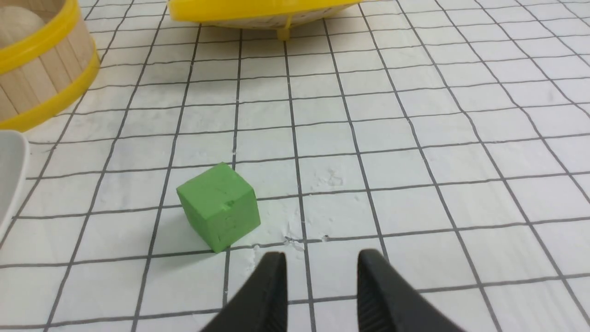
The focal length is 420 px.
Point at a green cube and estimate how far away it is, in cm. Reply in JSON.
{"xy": [218, 213], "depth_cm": 21.5}
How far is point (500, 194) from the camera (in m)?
0.27
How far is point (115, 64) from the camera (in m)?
0.40
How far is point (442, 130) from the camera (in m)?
0.31
